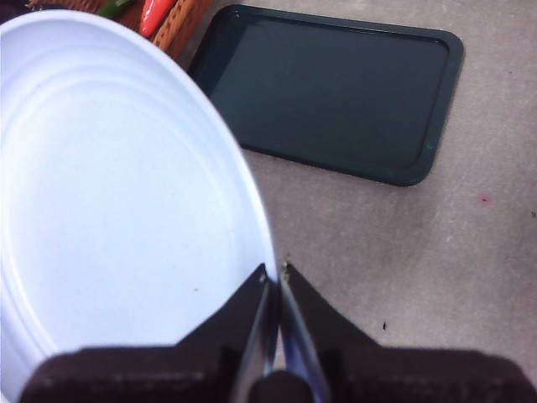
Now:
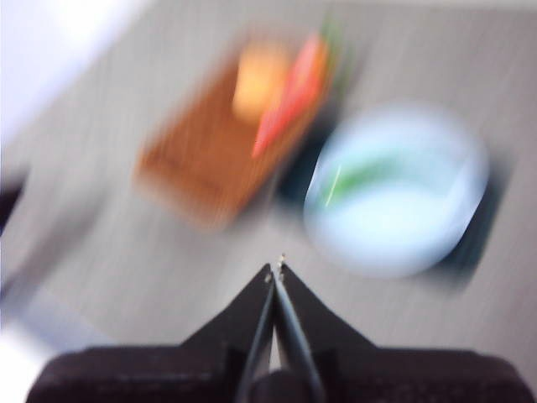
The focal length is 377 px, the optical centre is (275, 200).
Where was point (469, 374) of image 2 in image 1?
on the gripper
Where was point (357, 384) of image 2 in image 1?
on the gripper
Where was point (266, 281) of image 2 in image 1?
on the gripper
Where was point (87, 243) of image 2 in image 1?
out of view
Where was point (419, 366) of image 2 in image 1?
on the gripper
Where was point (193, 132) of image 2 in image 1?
hidden
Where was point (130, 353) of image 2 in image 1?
on the gripper
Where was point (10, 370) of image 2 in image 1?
out of view
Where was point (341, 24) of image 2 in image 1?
out of view
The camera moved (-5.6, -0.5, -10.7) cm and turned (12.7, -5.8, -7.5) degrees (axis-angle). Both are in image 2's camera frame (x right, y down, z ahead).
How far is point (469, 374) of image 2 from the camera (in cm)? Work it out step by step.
Same point in image 1: it moves with the camera, so can't triangulate
Depth by eye ≈ 5.3 cm
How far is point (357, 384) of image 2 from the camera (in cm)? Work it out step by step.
Same point in image 1: it moves with the camera, so can't triangulate
Depth by eye ≈ 5.3 cm
